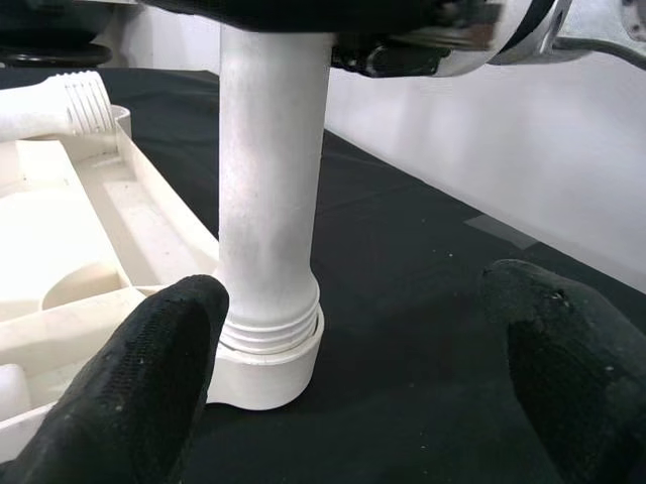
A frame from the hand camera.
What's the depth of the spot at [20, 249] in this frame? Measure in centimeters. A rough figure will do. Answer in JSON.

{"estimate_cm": 28}

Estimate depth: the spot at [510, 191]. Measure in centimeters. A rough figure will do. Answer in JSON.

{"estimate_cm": 41}

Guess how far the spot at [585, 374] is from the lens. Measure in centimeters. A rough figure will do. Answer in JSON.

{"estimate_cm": 6}

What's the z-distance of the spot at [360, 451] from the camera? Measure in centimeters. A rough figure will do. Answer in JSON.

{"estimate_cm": 19}

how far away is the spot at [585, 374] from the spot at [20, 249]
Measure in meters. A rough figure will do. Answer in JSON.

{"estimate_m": 0.33}

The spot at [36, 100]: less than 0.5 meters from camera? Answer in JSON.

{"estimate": true}

